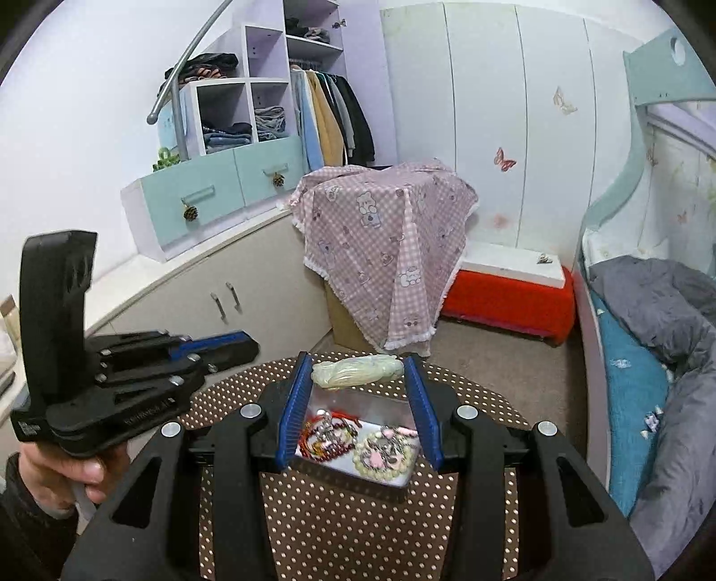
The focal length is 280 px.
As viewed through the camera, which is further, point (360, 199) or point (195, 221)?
point (360, 199)

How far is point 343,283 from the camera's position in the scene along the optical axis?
116.1 centimetres

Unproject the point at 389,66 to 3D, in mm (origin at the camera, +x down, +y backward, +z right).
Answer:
(-1263, -1164, 186)

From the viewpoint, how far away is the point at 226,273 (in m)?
0.843

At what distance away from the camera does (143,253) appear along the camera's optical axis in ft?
2.825

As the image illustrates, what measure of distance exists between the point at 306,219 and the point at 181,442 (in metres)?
1.068

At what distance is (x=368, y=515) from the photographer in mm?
214

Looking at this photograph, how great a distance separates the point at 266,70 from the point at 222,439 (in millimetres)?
1425

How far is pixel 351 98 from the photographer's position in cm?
118.5

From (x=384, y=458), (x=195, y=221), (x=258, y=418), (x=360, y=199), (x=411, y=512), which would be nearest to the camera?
(x=258, y=418)

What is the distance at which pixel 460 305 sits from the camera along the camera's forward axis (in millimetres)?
1373

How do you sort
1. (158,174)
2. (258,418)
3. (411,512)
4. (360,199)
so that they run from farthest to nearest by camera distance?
1. (360,199)
2. (158,174)
3. (411,512)
4. (258,418)

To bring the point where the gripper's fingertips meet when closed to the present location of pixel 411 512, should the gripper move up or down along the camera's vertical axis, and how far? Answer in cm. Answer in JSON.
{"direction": "down", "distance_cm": 18.9}

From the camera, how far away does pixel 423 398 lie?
8.6cm

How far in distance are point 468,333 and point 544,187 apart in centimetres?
90.4

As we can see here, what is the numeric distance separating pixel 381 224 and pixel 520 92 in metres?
1.055

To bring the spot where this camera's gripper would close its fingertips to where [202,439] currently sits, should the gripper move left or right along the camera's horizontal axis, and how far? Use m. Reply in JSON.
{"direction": "left", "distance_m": 0.048}

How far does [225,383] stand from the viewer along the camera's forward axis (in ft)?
1.284

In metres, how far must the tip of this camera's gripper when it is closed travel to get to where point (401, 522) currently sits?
0.214

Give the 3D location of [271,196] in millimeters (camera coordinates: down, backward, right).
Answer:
(-386, -1044, -347)

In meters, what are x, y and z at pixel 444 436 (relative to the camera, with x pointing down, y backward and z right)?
(0.041, -0.068, 0.025)

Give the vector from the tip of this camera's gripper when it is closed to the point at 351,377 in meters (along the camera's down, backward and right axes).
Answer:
(0.001, 0.010, -0.003)

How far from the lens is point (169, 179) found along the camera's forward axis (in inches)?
26.23

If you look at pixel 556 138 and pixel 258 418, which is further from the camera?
pixel 556 138

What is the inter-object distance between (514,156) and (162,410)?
157.4 centimetres

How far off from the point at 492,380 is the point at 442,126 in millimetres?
1314
